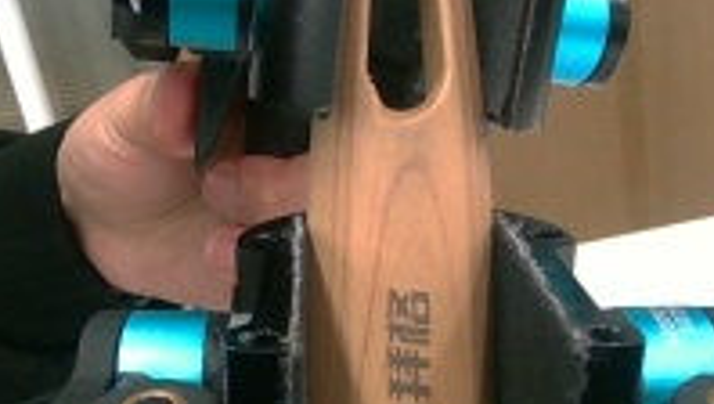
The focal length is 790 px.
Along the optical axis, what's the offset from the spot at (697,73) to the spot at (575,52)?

-183.4 centimetres

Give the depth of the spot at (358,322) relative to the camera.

8.9 centimetres

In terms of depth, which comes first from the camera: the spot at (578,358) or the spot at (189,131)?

the spot at (578,358)

